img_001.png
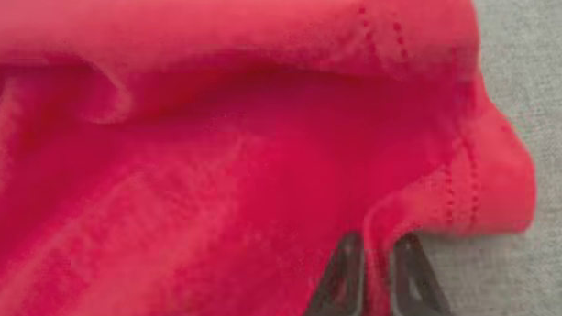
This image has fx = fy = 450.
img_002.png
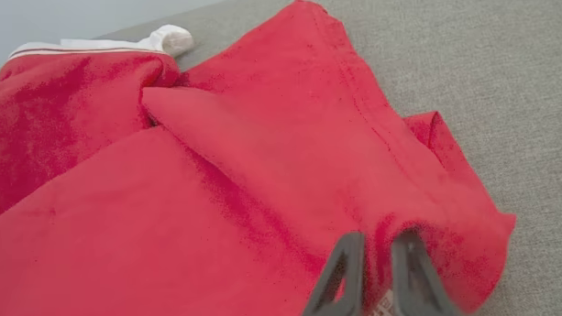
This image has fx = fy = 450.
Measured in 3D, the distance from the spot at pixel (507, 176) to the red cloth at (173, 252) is 16.4 centimetres.
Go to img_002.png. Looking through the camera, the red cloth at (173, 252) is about 22.3 centimetres away.
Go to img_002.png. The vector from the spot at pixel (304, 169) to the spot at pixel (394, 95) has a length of 9.2 centimetres.
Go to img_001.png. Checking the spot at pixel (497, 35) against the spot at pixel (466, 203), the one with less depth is the spot at pixel (466, 203).
